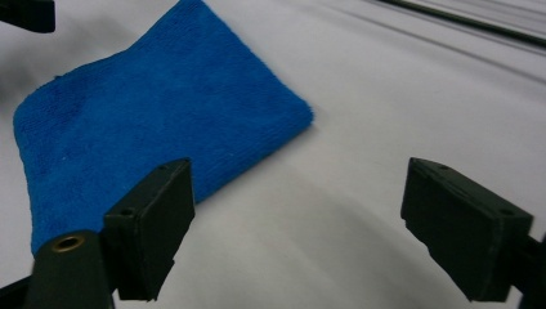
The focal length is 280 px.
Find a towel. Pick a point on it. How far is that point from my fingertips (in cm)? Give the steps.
Where the fingertips would meet: at (294, 170), depth ~ 11.2 cm
Towel: at (183, 98), depth ~ 19.0 cm
Forward = object depth - fingertip depth = 19.0 - 11.2 = 7.8 cm
Right of the fingertips ~ -6.9 cm
Down from the fingertips ~ -4.4 cm
Straight-line distance = sqrt(forward**2 + right**2 + down**2) = sqrt(7.8**2 + (-6.9)**2 + (-4.4)**2) = 11.3 cm
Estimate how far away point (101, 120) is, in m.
0.195
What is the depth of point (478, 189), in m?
0.071
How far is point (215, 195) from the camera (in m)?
0.153
